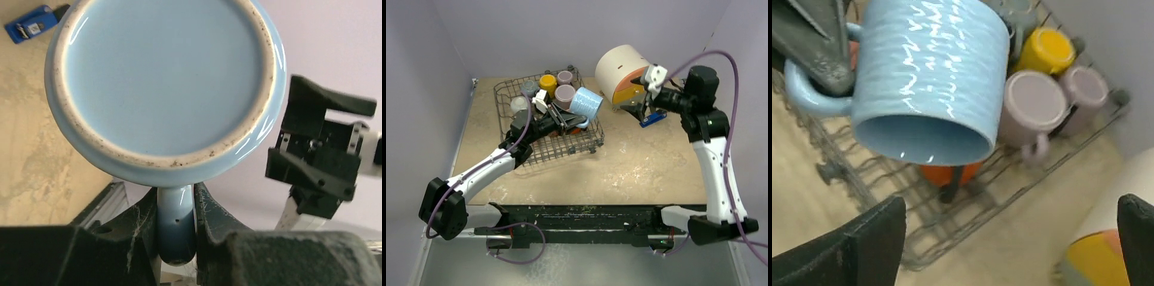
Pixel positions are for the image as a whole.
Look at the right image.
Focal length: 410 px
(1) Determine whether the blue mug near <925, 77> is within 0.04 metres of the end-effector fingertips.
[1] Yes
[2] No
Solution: 2
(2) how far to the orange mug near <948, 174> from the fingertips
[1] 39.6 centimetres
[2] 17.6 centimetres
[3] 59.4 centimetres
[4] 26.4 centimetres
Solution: 1
